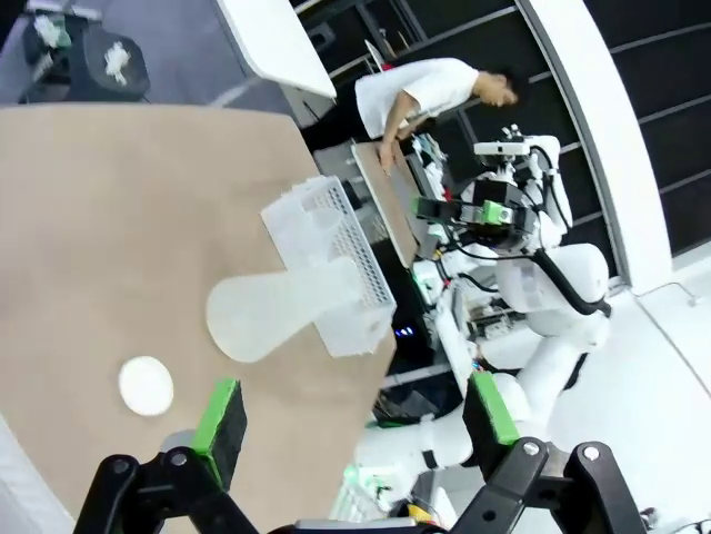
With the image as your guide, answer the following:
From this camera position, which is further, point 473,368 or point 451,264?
point 473,368

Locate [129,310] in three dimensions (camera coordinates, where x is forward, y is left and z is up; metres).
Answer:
(0.327, 0.204, -0.032)

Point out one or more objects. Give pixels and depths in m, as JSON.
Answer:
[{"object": "frosted conical flask", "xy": [272, 310], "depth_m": 0.407}, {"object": "small white cap", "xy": [146, 385], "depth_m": 0.307}]

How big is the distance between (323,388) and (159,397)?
1.014 feet

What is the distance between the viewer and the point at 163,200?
416mm

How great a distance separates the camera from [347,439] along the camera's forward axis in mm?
598

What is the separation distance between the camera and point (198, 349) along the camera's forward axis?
1.284 ft

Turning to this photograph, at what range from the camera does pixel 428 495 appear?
3.512ft

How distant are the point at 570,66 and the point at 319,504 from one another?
4358mm

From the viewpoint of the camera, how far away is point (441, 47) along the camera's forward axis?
366.4 centimetres

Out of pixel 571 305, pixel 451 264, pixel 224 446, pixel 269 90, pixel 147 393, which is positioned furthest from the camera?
pixel 269 90

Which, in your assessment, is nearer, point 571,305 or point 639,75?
point 571,305

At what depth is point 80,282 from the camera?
11.33 inches

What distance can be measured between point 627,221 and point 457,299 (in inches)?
111.07

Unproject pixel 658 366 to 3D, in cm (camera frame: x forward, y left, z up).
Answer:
(280.3, -274.0, -81.6)

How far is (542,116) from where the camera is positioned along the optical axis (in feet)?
12.240

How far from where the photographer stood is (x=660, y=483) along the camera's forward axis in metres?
1.846

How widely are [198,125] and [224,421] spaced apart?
1.702ft
